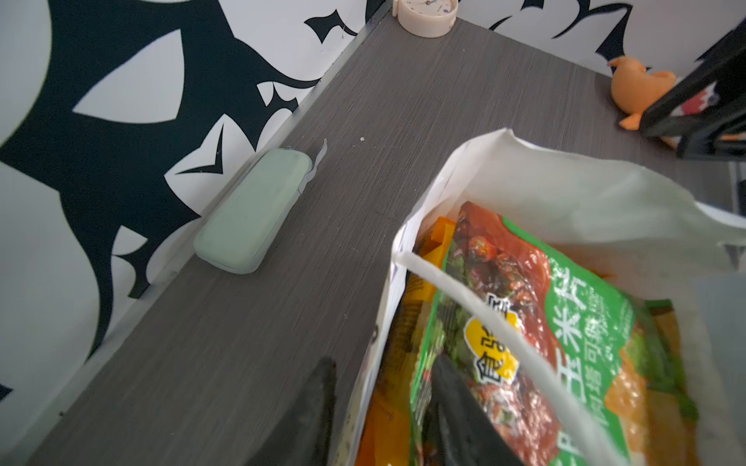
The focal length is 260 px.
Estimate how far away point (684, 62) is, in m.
0.528
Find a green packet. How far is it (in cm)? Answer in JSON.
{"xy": [604, 335], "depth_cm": 12.6}
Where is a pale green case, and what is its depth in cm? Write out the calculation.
Position in the image: (237, 235)
Edges: (218, 267), (288, 149)
Apparent size = √((288 - 218)² + (267 - 149)²) = 137 px
Actual size ≈ 16.9 cm
Depth = focal length · actual size / apparent size = 260 · 16.9 / 137 = 32.1 cm
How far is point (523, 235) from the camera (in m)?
0.136
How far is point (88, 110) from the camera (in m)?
0.224
